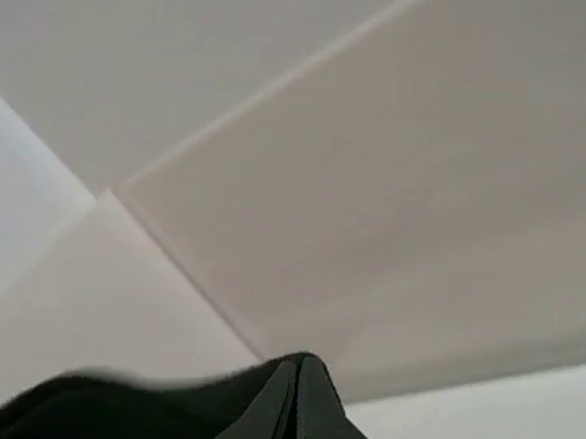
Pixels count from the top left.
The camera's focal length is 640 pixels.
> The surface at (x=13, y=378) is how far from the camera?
It's roughly 0.92 m from the lens.
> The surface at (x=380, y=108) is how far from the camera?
It's roughly 0.79 m from the lens.
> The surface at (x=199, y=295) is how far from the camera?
It's roughly 1.20 m from the lens.
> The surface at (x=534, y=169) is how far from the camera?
It's roughly 0.75 m from the lens.
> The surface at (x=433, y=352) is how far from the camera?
It's roughly 1.02 m from the lens.
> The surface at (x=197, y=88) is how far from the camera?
It's roughly 0.91 m from the lens.
